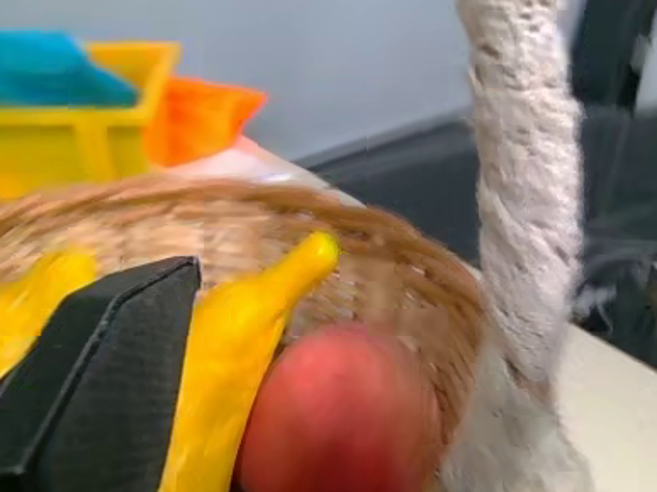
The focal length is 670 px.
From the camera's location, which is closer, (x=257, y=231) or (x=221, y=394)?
(x=221, y=394)

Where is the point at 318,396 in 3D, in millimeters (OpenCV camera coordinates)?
(-3, 47, 209)

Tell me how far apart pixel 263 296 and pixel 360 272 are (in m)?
0.062

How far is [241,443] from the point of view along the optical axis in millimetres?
212

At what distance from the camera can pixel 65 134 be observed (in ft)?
1.241

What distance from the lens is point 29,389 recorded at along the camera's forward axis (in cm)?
6.5

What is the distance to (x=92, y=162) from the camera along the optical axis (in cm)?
39.1

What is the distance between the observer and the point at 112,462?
71mm

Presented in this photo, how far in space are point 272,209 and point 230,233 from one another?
0.020m

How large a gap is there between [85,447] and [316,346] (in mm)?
156

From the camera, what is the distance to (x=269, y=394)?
21.2 centimetres

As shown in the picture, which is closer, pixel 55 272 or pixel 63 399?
pixel 63 399

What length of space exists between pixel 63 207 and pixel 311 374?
0.117 metres

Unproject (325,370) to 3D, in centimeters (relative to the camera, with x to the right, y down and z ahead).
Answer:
(-0.1, 4.0, 21.3)

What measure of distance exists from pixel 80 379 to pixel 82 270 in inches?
6.28

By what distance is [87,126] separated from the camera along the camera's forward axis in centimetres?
37.9

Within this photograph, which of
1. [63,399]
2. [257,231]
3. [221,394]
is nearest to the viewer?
[63,399]

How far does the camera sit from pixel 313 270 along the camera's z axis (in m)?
0.226

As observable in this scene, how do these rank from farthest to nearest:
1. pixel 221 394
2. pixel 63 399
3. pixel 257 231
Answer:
pixel 257 231, pixel 221 394, pixel 63 399

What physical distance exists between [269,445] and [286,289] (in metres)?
0.050

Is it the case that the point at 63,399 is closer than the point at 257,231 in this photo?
Yes

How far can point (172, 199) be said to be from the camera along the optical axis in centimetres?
27.6

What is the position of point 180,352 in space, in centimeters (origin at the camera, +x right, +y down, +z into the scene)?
(-2.1, 1.5, 9.6)
